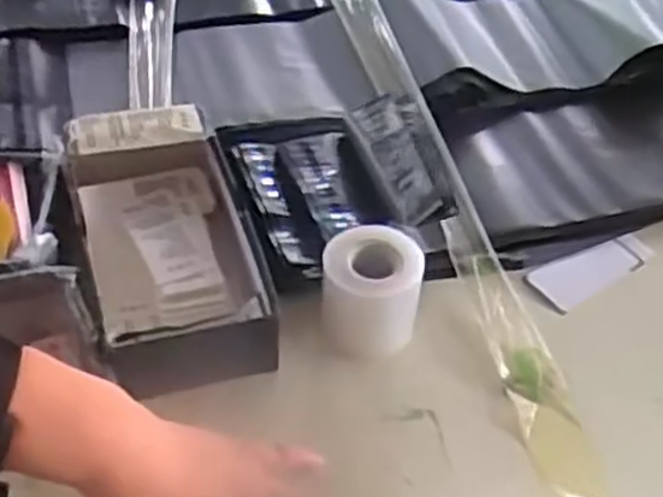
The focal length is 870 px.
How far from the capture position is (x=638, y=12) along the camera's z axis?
88.8 cm

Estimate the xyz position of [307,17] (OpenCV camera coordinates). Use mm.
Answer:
(-22, -223, 860)

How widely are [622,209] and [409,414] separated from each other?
27.2cm

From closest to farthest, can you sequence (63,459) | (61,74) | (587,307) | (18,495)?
(63,459) → (18,495) → (587,307) → (61,74)

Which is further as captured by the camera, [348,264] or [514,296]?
[514,296]

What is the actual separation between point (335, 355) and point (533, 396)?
137mm

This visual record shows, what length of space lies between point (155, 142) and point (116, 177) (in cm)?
4.2

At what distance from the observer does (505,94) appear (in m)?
0.779

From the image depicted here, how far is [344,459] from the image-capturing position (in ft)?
1.768

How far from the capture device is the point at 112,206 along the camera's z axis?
0.647m

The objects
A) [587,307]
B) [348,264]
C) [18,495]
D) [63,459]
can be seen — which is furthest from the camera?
[587,307]

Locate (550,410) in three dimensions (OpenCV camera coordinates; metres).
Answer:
(0.145, 0.107, 0.566)

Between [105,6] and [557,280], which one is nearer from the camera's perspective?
[557,280]

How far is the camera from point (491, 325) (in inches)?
24.17

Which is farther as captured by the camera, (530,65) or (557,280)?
(530,65)

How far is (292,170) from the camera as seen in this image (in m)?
0.702

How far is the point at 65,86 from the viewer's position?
83.9cm

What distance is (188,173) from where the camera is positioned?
2.226 ft

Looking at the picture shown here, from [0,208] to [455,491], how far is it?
35.7 centimetres

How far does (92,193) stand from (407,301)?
0.253 m

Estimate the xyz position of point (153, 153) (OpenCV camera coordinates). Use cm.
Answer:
(-13.3, -7.1, 66.7)

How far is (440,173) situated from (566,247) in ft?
0.380

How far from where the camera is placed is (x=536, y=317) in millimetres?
627
